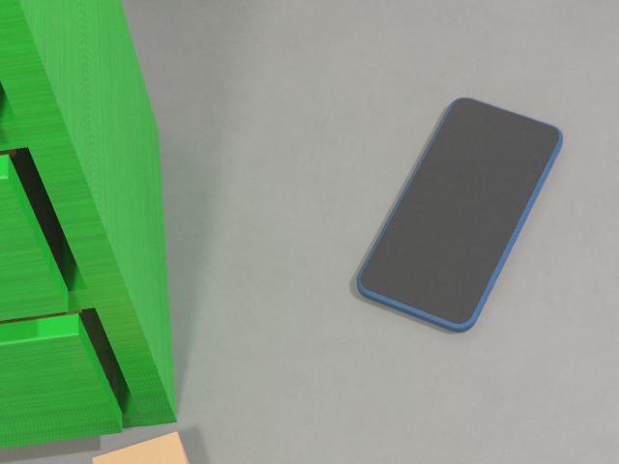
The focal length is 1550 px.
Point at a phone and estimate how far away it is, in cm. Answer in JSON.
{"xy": [460, 214], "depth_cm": 89.9}
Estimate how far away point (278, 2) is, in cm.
100.7
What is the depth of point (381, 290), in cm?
87.7
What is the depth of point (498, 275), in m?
0.88
